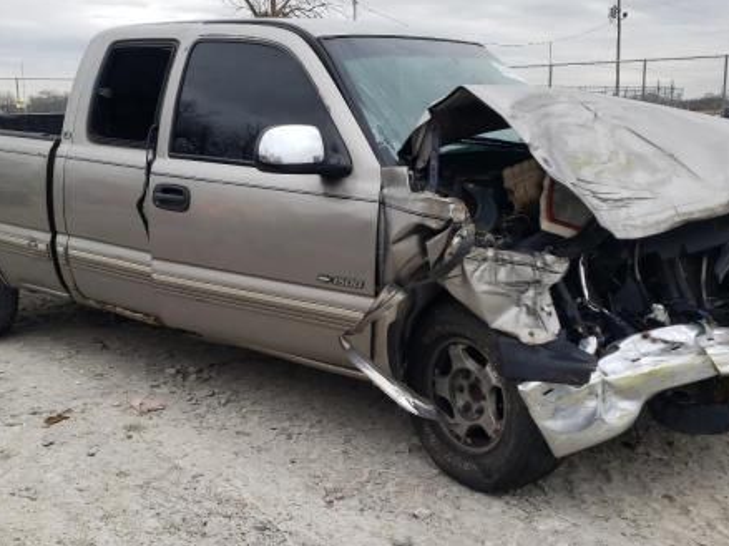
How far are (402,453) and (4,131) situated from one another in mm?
3228

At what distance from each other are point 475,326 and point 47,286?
294 cm

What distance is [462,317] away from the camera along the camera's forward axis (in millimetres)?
3569

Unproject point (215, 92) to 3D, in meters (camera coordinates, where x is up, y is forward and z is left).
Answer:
(0.88, 4.42, 0.72)

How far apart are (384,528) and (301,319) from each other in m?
1.02

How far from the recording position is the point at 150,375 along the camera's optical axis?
5.15 m

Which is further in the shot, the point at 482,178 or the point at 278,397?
the point at 278,397

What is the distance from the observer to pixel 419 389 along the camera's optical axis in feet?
12.5

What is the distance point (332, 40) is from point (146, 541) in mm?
2326

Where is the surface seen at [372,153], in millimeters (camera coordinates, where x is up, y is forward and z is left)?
(490, 3758, -33)

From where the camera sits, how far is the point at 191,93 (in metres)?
4.50

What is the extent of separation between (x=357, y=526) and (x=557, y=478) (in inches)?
35.4

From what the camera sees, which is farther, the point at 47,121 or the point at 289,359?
the point at 47,121

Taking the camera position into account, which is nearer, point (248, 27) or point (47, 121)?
point (248, 27)

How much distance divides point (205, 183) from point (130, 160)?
61cm

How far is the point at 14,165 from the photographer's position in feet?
17.2

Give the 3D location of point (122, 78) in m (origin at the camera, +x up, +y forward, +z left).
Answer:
(1.06, 4.95, 1.32)

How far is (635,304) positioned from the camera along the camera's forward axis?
3514 mm

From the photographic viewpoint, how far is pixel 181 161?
4.41m

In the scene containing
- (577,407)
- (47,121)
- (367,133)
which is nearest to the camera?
(577,407)

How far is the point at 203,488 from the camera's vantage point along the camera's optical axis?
3762 mm

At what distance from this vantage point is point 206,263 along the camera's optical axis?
14.2ft

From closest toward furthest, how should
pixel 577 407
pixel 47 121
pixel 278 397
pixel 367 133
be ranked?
pixel 577 407 < pixel 367 133 < pixel 278 397 < pixel 47 121
